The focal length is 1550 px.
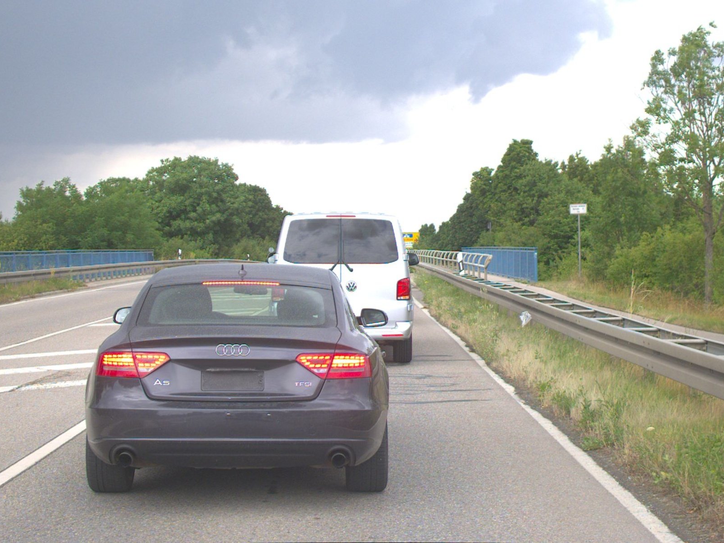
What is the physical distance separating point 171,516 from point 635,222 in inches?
1572

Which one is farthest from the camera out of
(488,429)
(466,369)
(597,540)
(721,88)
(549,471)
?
(721,88)

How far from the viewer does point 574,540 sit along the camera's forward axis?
812 cm

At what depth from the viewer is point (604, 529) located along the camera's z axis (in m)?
8.46

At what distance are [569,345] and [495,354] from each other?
1358 millimetres

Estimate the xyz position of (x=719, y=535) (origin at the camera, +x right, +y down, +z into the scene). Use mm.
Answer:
(1878, 1376, 8144)

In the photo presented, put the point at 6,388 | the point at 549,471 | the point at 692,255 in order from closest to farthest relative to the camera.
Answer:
the point at 549,471, the point at 6,388, the point at 692,255

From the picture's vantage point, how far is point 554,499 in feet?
30.9

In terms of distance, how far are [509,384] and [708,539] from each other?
30.6 feet

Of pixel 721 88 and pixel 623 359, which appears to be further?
pixel 721 88

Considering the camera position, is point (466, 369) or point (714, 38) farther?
point (714, 38)

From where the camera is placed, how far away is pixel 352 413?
8499 mm

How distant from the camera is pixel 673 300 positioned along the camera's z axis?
125 feet

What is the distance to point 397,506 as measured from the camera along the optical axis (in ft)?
29.5

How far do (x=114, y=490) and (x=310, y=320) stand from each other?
4.94ft

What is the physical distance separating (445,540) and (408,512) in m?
0.84

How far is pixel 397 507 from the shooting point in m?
8.99

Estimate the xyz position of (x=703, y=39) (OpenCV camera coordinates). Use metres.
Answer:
(7.71, -5.20, 34.89)

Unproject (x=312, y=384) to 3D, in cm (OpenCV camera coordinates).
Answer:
(-27, 62, 857)

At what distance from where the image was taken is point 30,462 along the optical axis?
11.0m

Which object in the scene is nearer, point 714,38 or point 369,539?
point 369,539

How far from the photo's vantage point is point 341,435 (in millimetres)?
8530

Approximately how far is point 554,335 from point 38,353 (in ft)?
23.3
